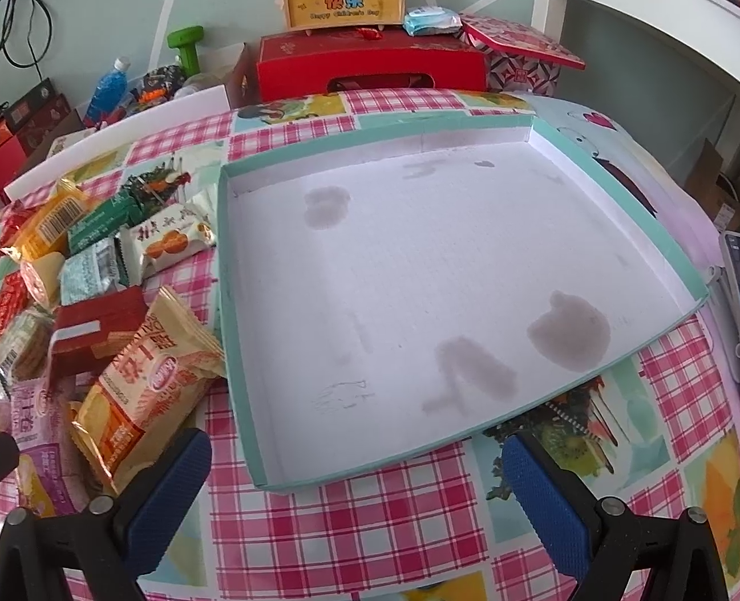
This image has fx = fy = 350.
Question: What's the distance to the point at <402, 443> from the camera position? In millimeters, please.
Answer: 151 mm.

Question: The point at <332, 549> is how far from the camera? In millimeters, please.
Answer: Looks like 125 mm.

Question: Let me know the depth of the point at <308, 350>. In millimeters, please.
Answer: 180 mm, roughly.

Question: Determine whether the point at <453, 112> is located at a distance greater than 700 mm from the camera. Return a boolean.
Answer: false

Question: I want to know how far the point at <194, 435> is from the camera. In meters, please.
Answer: I'd estimate 0.087 m.

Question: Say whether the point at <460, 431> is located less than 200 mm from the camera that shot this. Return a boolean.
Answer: true

